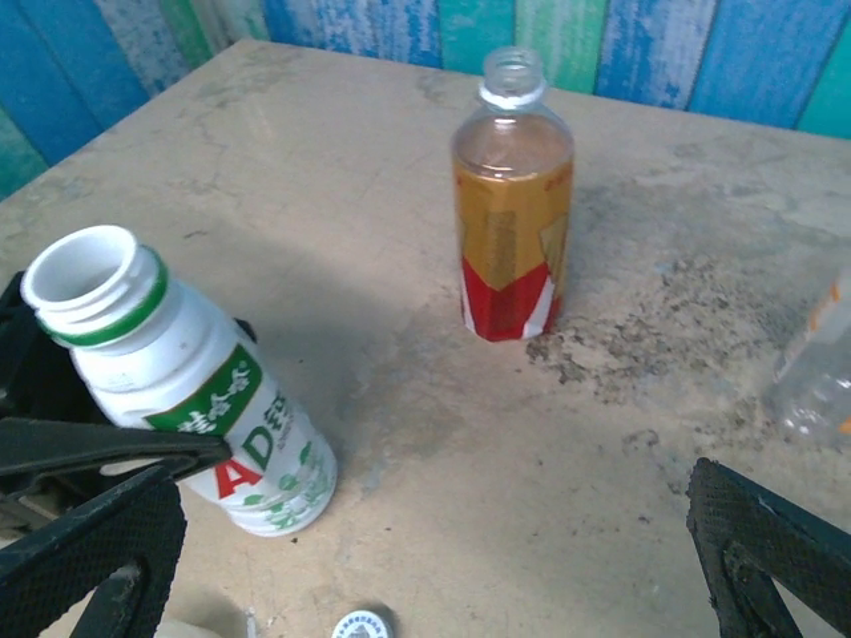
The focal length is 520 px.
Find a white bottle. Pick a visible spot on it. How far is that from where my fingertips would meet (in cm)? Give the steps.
Where the fingertips would meet: pixel (433, 493), depth ~ 9.6 cm
White bottle: pixel (164, 362), depth ~ 17.9 cm
Forward = object depth - fingertip depth = 17.9 - 9.6 = 8.3 cm
Right of the fingertips ~ -9.2 cm
Down from the fingertips ~ -1.7 cm
Distance = sqrt(forward**2 + right**2 + down**2) = sqrt(8.3**2 + (-9.2)**2 + (-1.7)**2) = 12.5 cm
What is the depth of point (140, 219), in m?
0.505
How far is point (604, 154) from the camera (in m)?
0.477
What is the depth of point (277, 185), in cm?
51.2
